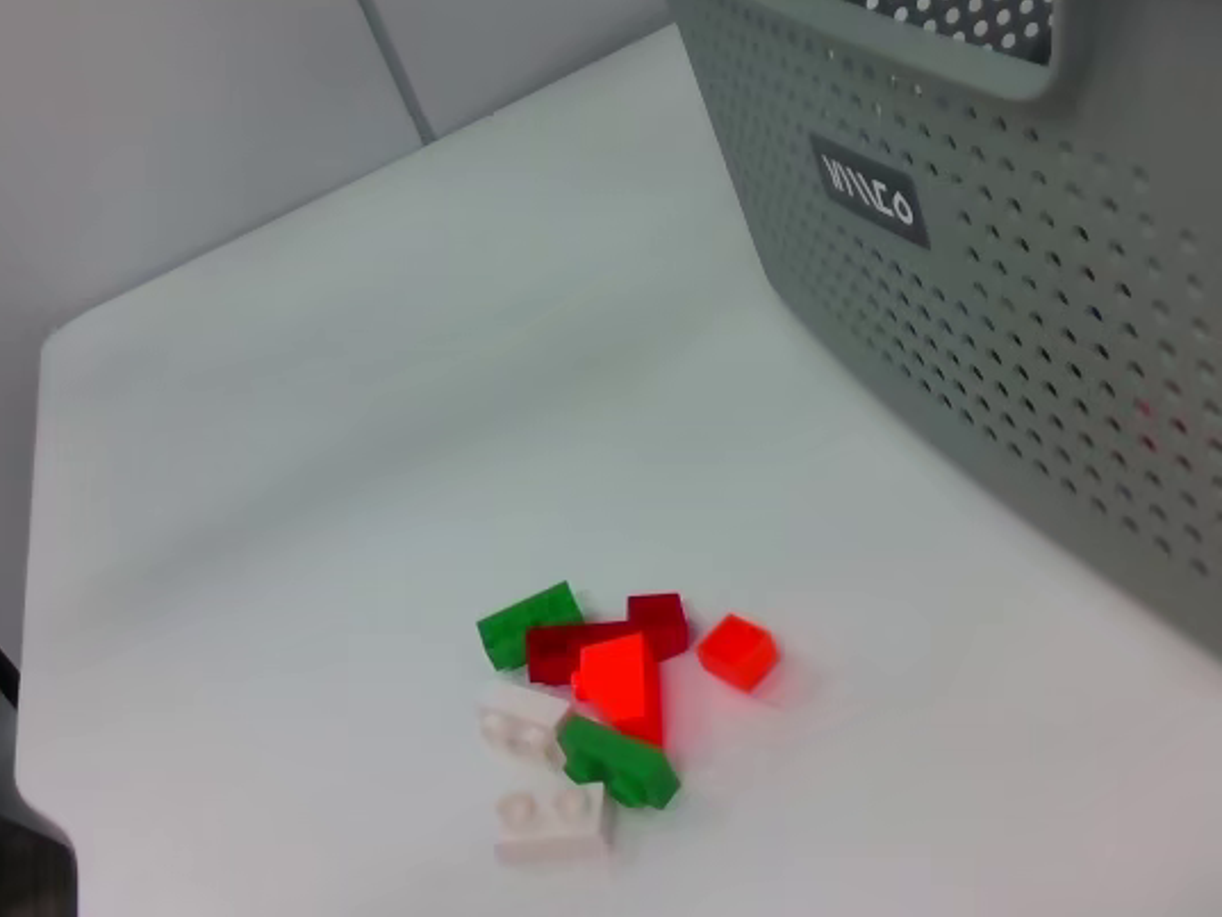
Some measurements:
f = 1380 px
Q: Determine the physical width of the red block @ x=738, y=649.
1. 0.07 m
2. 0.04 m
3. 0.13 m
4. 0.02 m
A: 4.
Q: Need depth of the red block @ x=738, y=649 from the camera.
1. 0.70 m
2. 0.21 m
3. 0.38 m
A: 3.
